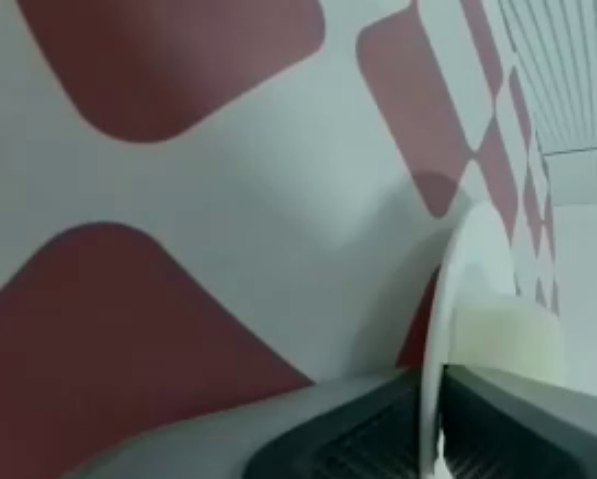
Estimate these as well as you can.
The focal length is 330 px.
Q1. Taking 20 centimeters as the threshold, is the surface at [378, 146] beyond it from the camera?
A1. No

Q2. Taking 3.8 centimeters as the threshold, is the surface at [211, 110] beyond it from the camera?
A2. Yes

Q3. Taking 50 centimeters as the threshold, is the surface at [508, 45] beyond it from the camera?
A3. No

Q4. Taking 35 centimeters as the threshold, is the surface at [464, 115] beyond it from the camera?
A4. No

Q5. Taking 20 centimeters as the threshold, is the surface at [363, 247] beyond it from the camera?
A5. No

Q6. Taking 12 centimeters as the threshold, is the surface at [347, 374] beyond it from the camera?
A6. No

